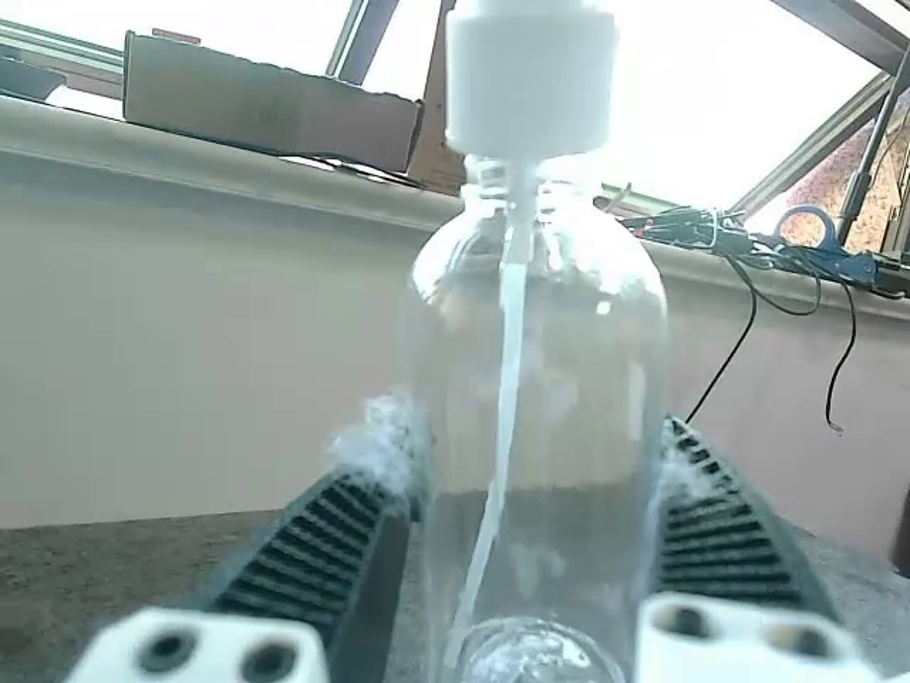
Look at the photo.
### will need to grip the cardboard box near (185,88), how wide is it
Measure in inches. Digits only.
2.0

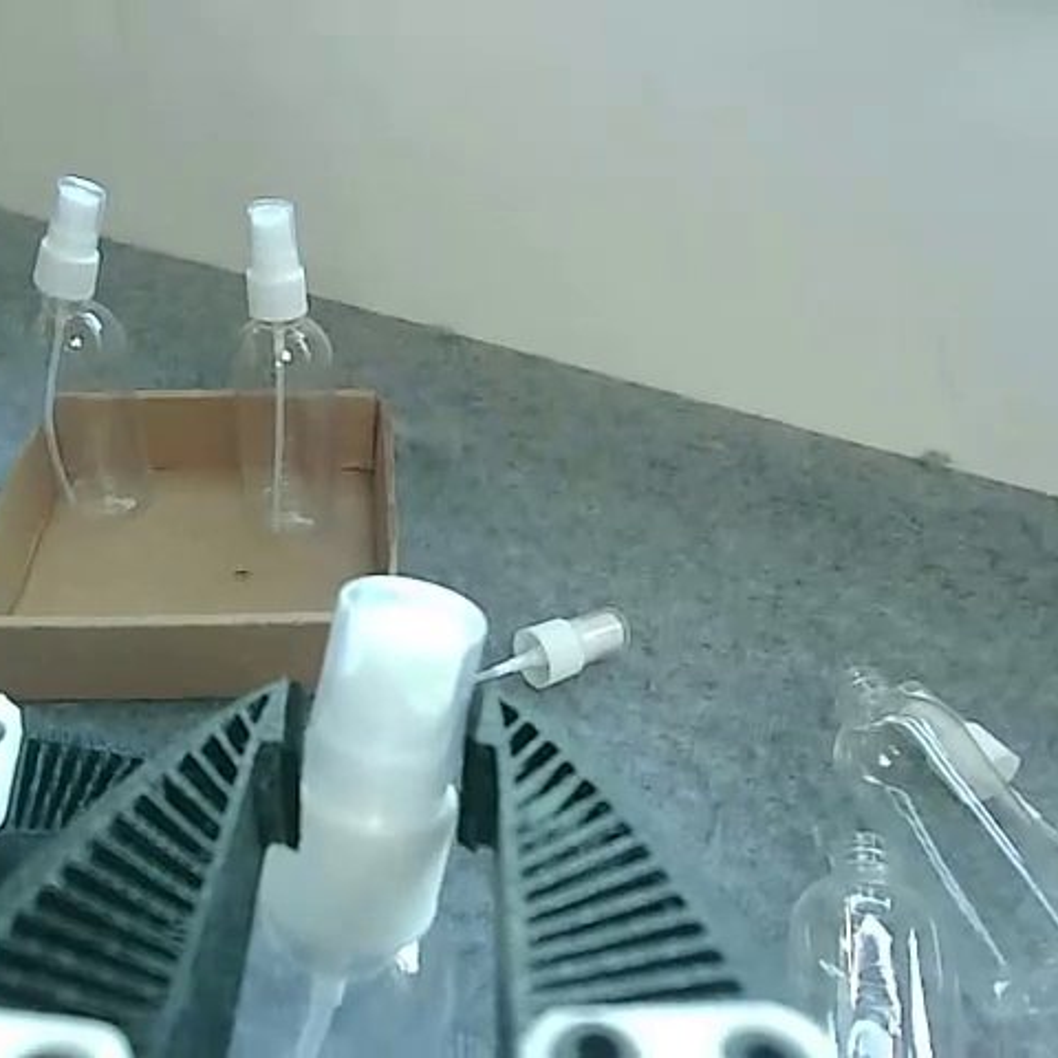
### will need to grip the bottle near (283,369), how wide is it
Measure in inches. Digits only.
1.5

